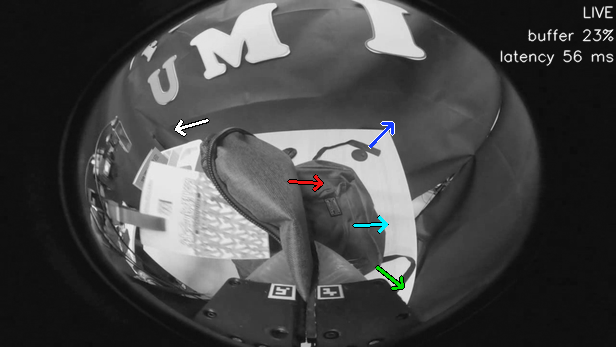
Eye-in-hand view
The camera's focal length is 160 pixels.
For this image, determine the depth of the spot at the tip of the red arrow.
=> 390 millimetres
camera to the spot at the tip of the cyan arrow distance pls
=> 383 millimetres
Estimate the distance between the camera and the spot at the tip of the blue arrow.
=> 489 millimetres
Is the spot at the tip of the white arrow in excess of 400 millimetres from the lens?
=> yes
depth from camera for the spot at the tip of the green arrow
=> 276 millimetres
